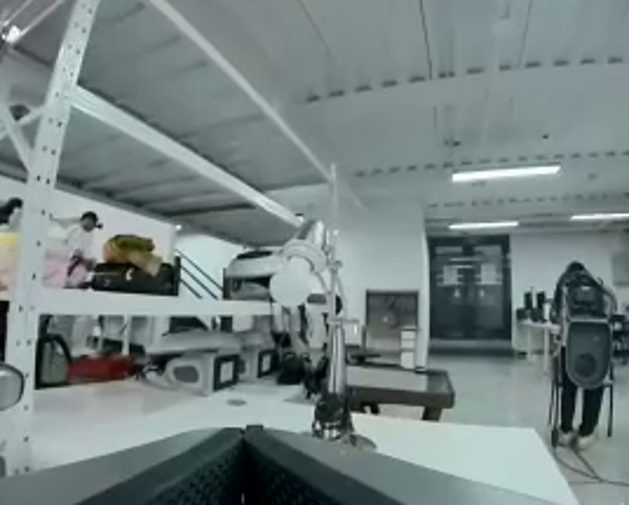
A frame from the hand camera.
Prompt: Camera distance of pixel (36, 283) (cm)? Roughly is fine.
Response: 51 centimetres

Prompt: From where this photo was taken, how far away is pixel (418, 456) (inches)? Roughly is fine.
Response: 24 inches

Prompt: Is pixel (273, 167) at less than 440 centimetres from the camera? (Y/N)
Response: Y

